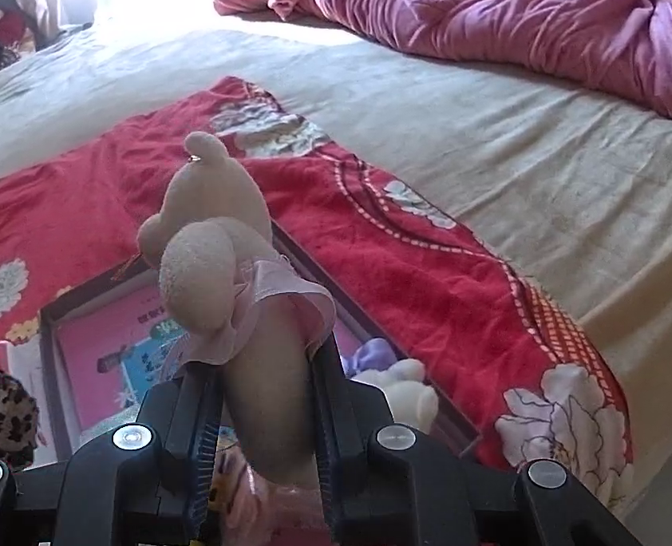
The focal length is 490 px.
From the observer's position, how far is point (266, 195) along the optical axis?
0.480 meters

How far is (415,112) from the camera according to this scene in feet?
1.851

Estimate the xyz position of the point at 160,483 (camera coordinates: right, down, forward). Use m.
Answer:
(-0.028, 0.036, 0.074)

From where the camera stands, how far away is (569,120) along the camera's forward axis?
48.8 cm

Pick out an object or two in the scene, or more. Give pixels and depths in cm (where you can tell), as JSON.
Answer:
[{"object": "tray", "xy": [57, 308], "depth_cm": 38.7}, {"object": "beige teddy bear", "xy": [208, 228]}]

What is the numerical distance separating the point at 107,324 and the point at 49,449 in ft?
0.480

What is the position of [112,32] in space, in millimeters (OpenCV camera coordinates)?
(-709, -768, 1331)

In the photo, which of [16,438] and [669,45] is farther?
[669,45]

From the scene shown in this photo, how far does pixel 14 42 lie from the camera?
1800 mm

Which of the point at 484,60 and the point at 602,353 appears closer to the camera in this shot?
the point at 602,353

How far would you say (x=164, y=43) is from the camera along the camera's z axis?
1039mm

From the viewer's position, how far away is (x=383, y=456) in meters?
0.076

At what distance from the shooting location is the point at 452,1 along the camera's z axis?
62.9 centimetres

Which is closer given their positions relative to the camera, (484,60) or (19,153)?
(484,60)

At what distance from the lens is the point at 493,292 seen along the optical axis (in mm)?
338

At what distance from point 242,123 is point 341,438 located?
23.97 inches

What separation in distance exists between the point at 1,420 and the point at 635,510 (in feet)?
1.254

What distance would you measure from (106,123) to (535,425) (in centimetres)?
78.3
